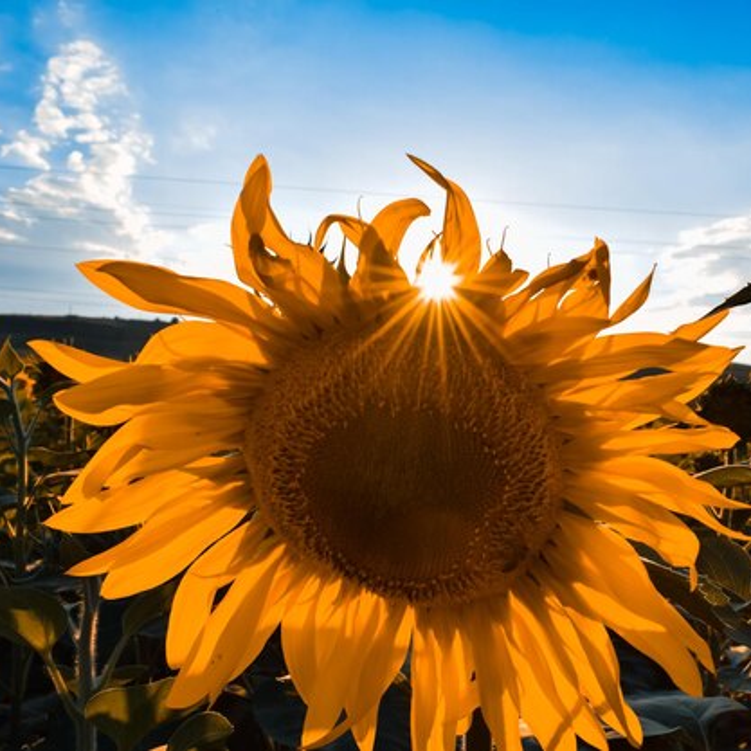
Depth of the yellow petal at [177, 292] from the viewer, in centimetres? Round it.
61
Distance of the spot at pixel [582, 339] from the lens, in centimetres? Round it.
61
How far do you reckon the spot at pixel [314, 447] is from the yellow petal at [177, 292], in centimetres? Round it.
10
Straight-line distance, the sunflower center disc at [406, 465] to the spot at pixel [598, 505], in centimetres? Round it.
9
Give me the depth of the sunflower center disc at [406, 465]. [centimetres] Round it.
62
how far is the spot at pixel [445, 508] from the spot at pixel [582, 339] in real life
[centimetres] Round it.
10
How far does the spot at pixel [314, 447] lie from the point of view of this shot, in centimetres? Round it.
64
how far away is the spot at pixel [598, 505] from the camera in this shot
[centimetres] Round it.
64
